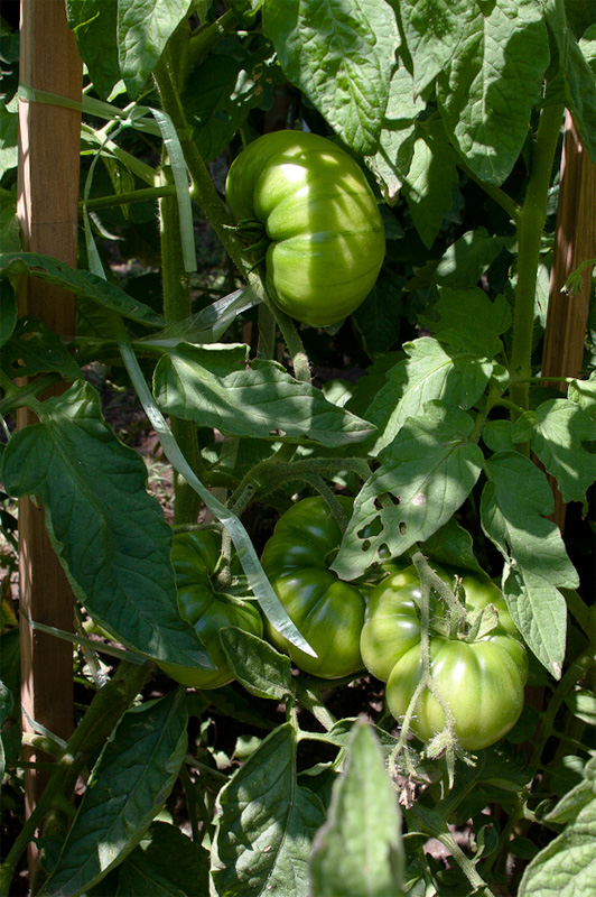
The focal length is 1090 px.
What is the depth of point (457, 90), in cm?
45.6
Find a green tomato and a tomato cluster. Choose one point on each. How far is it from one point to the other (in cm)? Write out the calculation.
Green tomato: at (310, 223), depth ≈ 49.4 cm
Tomato cluster: at (365, 628), depth ≈ 51.2 cm
Gap across the image ≈ 18.8 cm
Depth gap = 51.2 - 49.4 = 1.8 cm
Distance = √(gap across the image² + depth gap²) = √(18.8² + 1.8²) = 18.9 cm
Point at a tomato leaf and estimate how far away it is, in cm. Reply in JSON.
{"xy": [530, 553], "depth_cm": 49.4}
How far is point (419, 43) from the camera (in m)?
0.447
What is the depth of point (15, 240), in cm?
51.8
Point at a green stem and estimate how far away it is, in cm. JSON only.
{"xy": [176, 314], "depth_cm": 57.3}
